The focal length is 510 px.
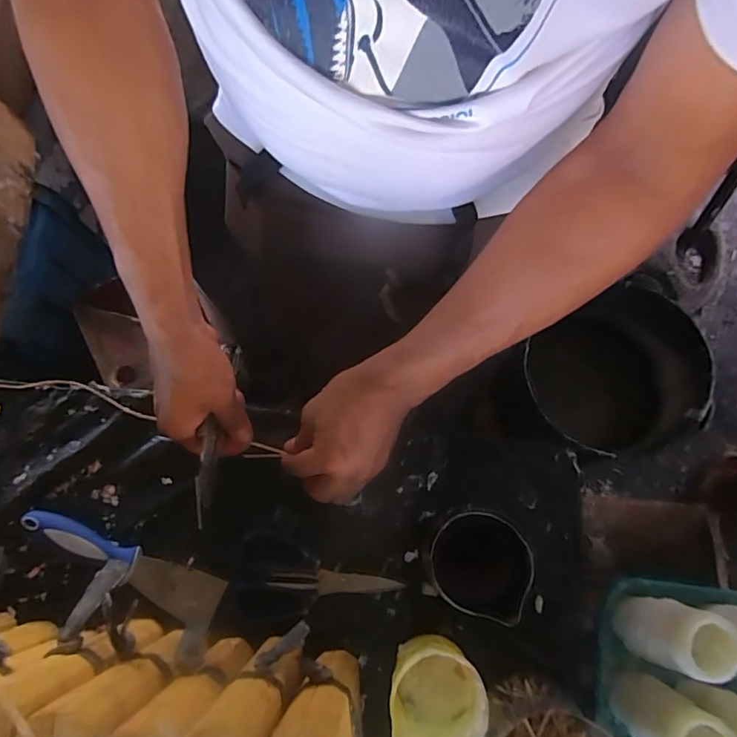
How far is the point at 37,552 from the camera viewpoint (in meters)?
0.49

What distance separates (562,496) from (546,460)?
0.122ft

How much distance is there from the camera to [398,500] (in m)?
0.51

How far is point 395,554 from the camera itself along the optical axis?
0.49 m

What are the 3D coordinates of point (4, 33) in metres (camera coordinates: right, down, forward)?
(-0.960, -0.873, 1.358)

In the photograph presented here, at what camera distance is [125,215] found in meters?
0.38

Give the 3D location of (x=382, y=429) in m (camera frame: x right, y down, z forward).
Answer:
(0.011, 0.053, 0.423)

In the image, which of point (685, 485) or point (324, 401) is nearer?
point (324, 401)

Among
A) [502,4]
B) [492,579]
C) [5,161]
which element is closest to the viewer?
[502,4]

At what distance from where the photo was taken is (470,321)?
15.03 inches

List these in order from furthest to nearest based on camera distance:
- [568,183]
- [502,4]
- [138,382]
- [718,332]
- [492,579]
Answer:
[718,332]
[138,382]
[492,579]
[568,183]
[502,4]

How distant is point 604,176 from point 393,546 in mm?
360

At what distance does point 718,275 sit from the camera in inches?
56.74

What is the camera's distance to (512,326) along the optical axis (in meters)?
0.38

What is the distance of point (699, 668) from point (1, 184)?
1010mm

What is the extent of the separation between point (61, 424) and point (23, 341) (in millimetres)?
470

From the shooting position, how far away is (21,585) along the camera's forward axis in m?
0.48

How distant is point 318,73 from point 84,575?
0.49 metres

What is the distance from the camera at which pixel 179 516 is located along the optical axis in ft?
1.65

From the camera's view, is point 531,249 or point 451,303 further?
point 451,303

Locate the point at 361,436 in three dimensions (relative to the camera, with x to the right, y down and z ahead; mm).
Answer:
(-6, 57, 410)

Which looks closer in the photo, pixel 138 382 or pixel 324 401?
pixel 324 401

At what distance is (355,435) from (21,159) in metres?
0.75
